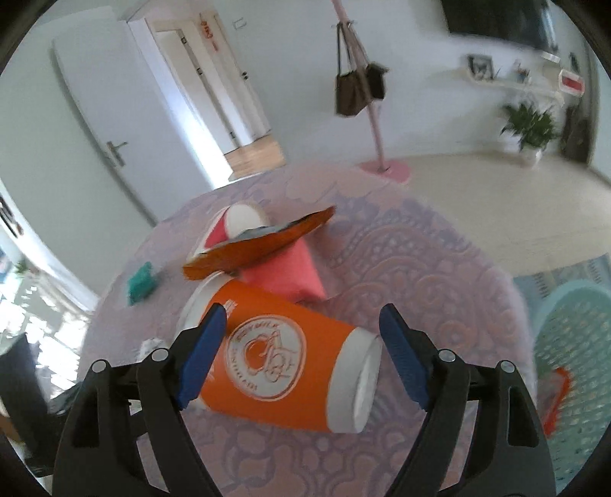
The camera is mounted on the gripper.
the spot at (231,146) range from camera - 282.7 cm
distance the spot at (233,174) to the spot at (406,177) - 172.0 cm
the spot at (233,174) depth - 229.9 cm
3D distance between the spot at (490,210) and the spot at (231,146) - 296.0 cm
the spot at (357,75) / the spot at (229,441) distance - 135.9 cm
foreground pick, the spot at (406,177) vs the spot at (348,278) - The spot at (348,278)
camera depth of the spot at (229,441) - 11.6 cm
